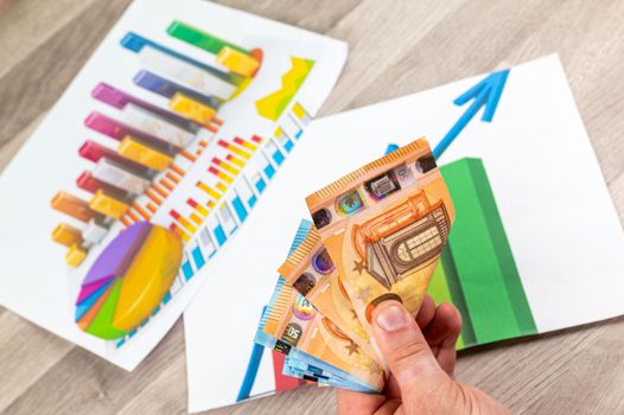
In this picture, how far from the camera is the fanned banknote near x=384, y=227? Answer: 467 millimetres, roughly.
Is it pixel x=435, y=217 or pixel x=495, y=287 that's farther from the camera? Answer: That's pixel x=495, y=287.
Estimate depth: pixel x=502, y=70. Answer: Roughly 579 millimetres from the viewpoint.
